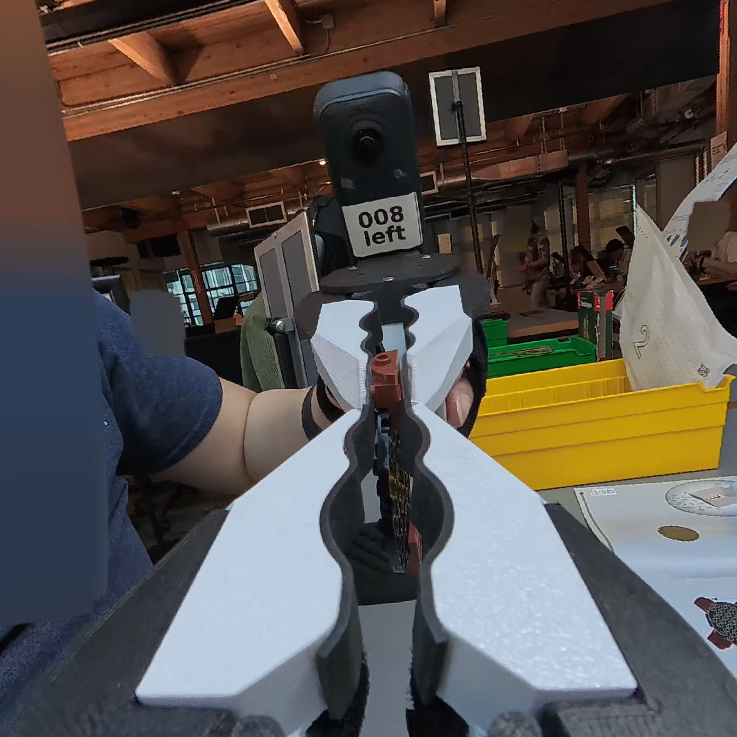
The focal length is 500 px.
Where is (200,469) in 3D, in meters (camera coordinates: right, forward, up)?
(-0.149, 0.450, -0.096)

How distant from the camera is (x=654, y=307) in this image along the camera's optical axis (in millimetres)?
594

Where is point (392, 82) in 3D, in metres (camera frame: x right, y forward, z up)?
(0.012, 0.246, 0.120)

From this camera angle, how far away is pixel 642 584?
7.2 centimetres

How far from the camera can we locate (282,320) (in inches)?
34.60

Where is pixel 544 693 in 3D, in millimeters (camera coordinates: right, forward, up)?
(22, 56, -41)

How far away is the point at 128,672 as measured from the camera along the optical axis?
62 mm

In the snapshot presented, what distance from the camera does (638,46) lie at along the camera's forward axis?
4818mm

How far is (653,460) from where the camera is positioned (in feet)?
1.723

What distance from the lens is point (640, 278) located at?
2.120 ft

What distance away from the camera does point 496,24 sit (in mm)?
4939

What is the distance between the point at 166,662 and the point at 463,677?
4.0 cm

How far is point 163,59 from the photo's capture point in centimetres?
505.7
